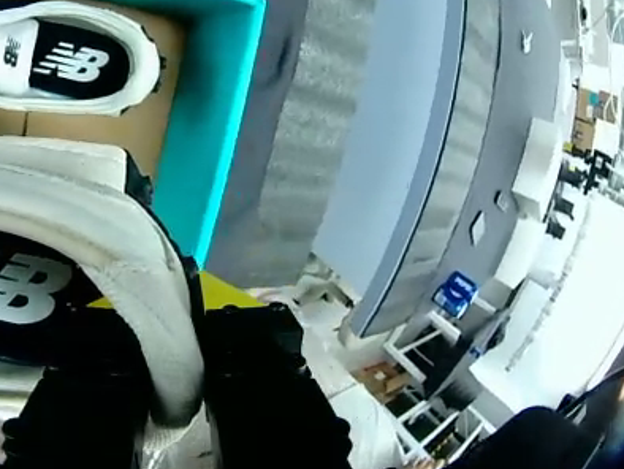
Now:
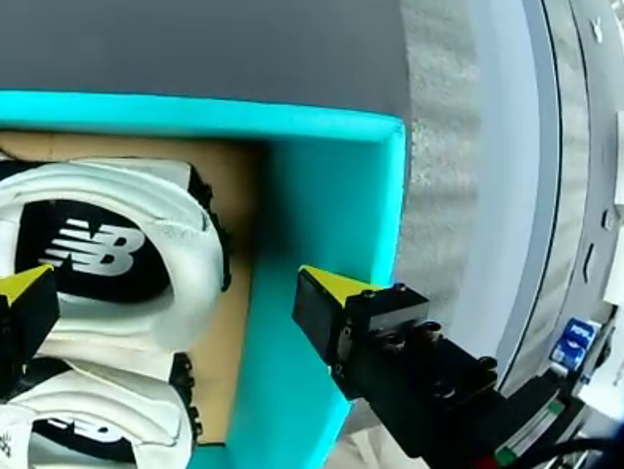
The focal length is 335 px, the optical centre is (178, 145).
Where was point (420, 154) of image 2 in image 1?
[306, 59]
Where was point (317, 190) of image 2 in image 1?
[218, 39]
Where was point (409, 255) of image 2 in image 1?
[292, 133]
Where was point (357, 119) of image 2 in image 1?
out of view
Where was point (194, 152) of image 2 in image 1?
[144, 17]
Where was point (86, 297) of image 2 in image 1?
[63, 94]
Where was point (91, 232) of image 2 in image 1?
[73, 51]
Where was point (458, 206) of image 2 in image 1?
[335, 109]
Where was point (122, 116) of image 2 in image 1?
out of view
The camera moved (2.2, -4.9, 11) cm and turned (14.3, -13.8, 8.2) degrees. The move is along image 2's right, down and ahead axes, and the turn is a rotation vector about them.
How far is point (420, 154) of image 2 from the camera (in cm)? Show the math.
Same point in image 1: (306, 59)
Lens distortion: too large to triangulate
Depth by eye ≈ 23.7 cm
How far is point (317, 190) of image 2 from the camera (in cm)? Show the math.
Same point in image 1: (218, 39)
Lens distortion: too large to triangulate
Depth by eye ≈ 14.1 cm
